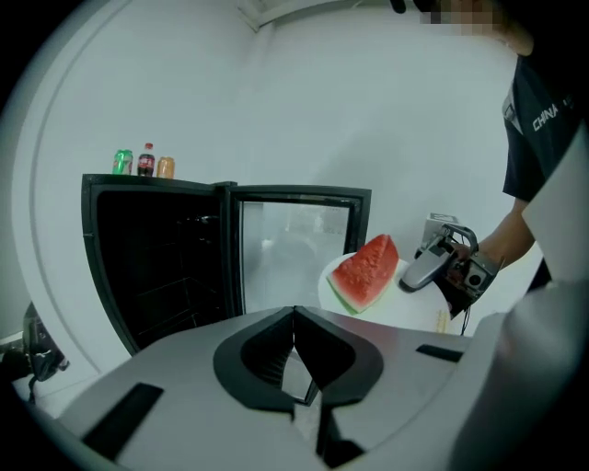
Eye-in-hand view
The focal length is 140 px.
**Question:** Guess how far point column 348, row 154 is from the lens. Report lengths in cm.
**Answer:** 51.7 cm

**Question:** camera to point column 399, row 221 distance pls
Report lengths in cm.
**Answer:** 47.7 cm

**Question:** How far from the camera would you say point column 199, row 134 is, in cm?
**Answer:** 53.9 cm

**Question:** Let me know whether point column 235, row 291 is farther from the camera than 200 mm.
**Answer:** yes

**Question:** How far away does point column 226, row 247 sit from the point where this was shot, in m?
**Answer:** 0.414 m

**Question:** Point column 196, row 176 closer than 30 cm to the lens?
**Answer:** no

